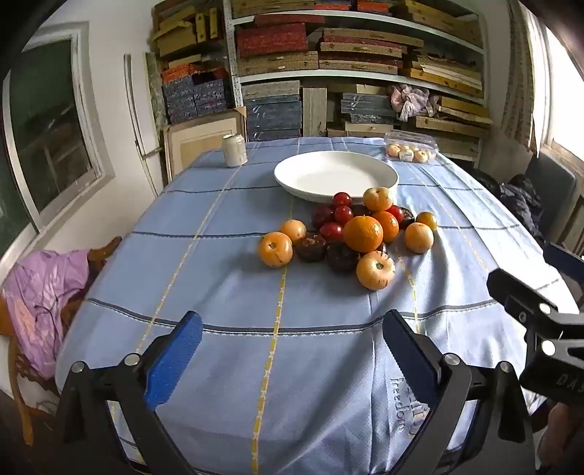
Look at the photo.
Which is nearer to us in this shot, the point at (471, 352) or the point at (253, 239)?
The point at (471, 352)
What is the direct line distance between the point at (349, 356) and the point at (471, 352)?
~0.140 m
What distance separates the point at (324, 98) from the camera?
~1.260 m
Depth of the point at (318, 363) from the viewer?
~0.187 m
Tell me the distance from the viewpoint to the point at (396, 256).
~0.288 m
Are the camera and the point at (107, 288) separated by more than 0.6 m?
No
